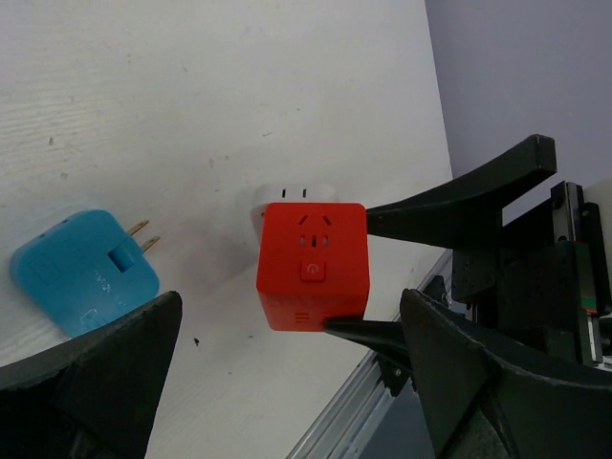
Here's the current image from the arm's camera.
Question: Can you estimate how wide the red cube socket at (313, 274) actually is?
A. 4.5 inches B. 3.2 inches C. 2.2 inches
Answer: C.

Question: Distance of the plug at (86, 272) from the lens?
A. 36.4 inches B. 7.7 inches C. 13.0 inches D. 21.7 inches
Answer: B.

